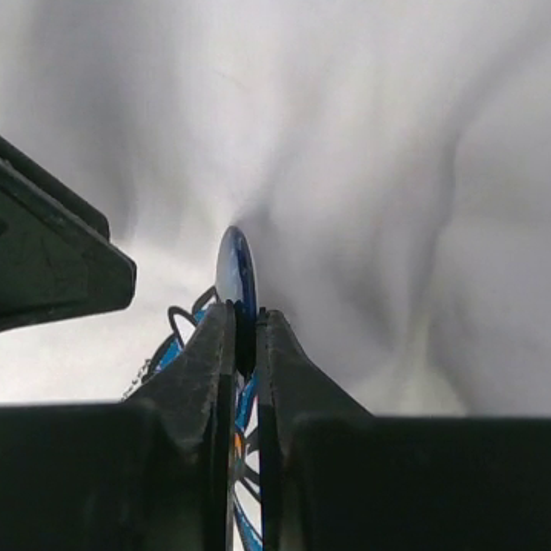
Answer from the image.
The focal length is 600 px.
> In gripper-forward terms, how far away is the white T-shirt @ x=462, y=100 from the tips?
0.026m
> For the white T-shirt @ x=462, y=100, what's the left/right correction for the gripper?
right 0.046m
